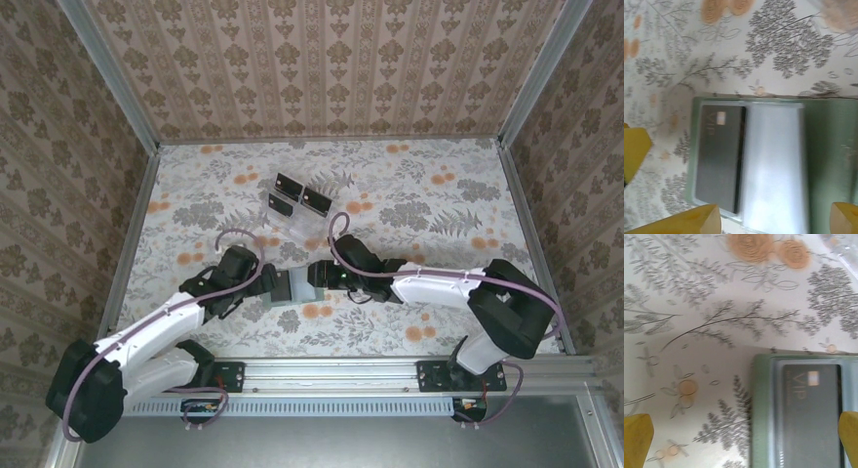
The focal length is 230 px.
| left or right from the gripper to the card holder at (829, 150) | right |
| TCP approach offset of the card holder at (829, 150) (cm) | 5.6 |
